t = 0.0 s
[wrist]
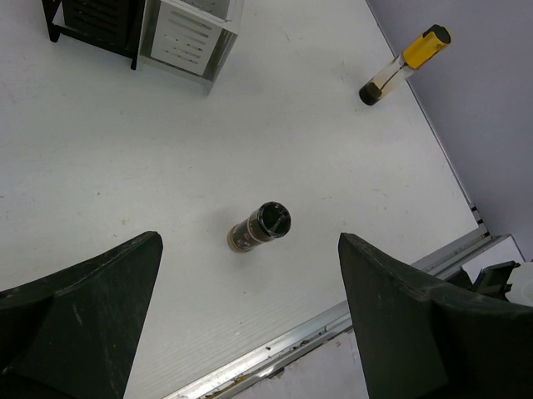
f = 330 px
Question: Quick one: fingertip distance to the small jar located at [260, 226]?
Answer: 20.0 cm

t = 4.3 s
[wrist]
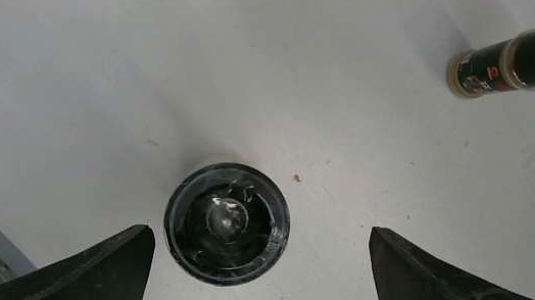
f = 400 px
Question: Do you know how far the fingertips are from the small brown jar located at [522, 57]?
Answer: 22.0 cm

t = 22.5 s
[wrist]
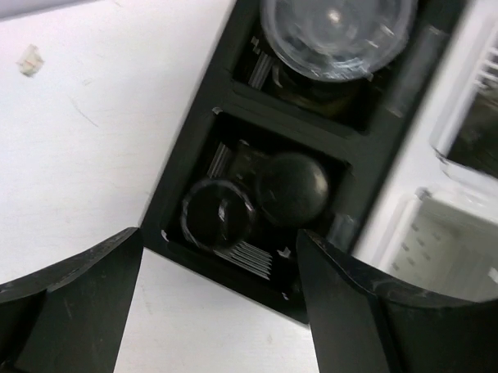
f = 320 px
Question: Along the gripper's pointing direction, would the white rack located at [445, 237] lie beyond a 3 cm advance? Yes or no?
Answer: yes

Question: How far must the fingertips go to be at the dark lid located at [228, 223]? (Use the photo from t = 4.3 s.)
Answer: 5.2 cm

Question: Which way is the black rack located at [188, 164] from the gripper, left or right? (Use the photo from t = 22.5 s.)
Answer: left

